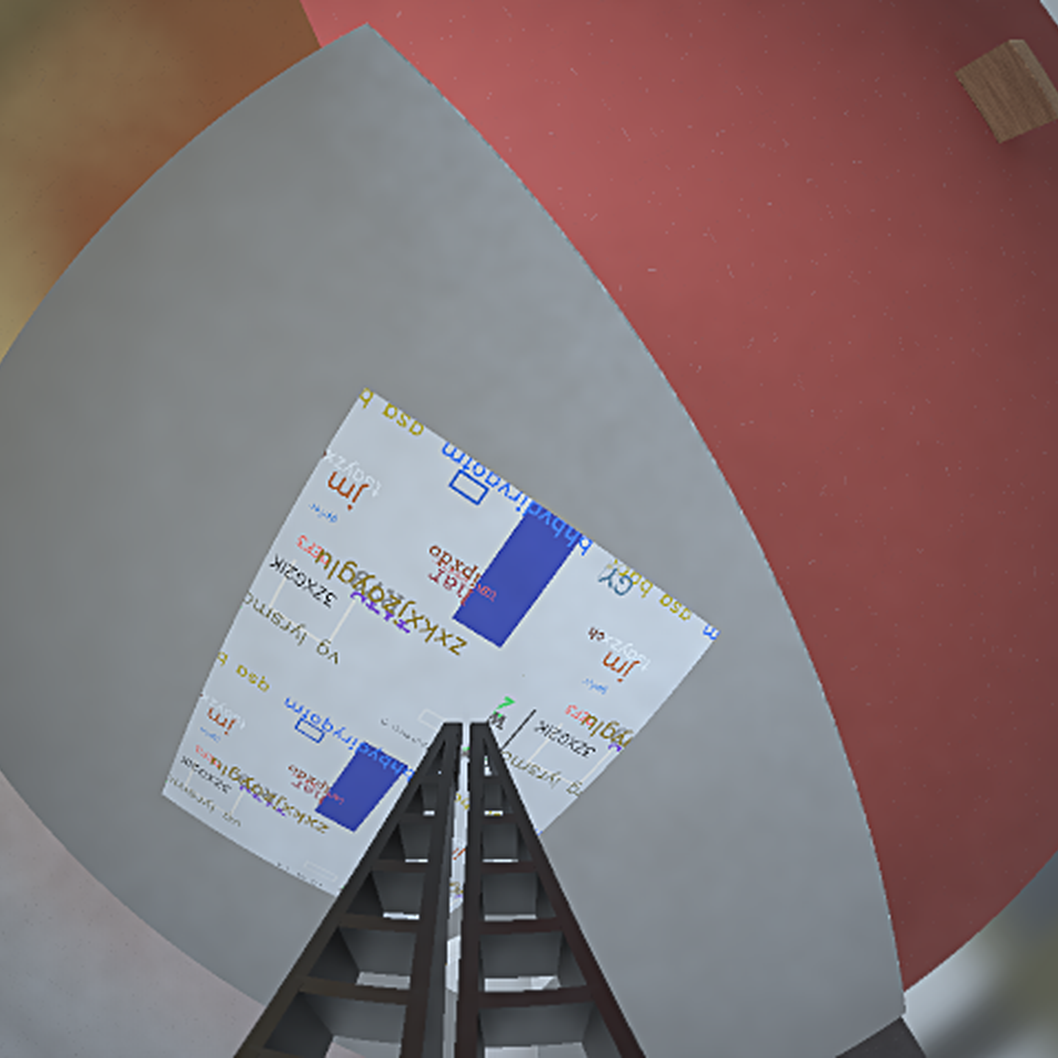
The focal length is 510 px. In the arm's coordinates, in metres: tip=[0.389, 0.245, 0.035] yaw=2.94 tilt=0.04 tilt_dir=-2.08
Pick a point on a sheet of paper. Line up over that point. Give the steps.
Sheet of paper: at (415, 644)
Going straight down, the gripper lands at: (472, 615)
Offset right in the picture ~ -0.029 m
Offset up in the picture ~ -0.014 m
Picture right, in the arm's axes = (cos(yaw), sin(yaw)) = (cos(2.94), sin(2.94)) = (-0.980, 0.200)
Picture up, in the arm's axes = (-sin(yaw), cos(yaw)) = (-0.200, -0.980)
Move = offset right * picture right + offset up * picture up = -0.029 * (-0.980, 0.200) + (-0.014) * (-0.200, -0.980) = (0.031, 0.008) m
Target = tip + move = (0.389, 0.245) + (0.031, 0.008) = (0.420, 0.253) m
Length of the move = sqrt(0.031**2 + 0.008**2) = 0.032 m
Lined up to begin with (within 0.02 m)? 0.032 >= 0.02, so no
